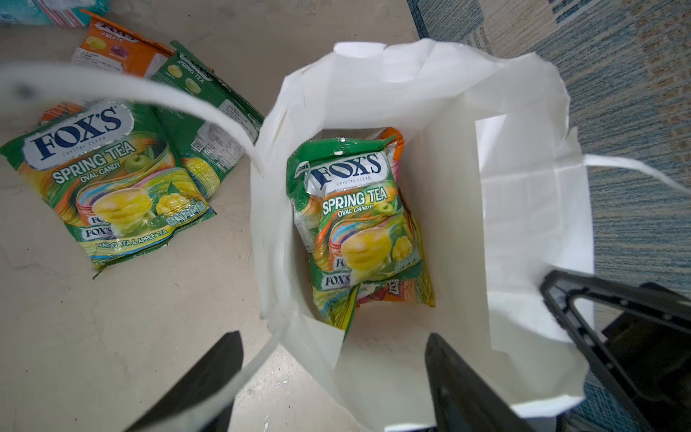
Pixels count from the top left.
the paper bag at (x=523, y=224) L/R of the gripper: right
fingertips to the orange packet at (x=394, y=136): right: 0.06 m, then up: 0.04 m, then forward: 0.17 m
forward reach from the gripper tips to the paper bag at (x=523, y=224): 0.07 m
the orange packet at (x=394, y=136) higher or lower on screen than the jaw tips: higher
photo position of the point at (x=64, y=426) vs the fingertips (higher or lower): lower
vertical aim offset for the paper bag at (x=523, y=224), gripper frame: up: 0.01 m
